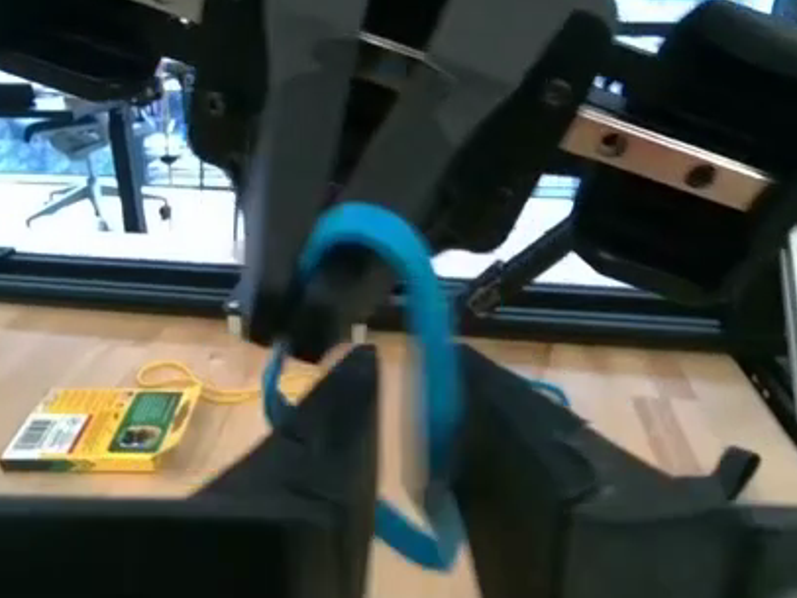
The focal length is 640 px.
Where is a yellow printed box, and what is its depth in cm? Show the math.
Pixel: (93, 430)
Endpoints: (18, 429), (185, 429)
Size in pixels = 185 − 18 = 167 px
Physical size ≈ 11.1 cm
Depth = focal length × physical size / size in pixels = 640 × 11.1 / 167 = 42.5 cm
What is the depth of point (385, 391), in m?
0.464
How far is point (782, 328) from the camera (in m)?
0.469
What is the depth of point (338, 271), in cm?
8.3
